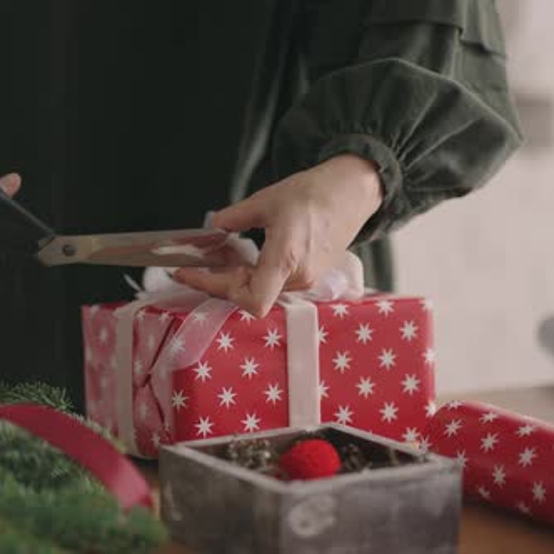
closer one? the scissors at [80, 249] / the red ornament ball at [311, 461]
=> red ornament ball
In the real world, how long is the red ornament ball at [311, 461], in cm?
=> 3
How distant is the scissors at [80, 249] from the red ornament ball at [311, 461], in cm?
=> 28
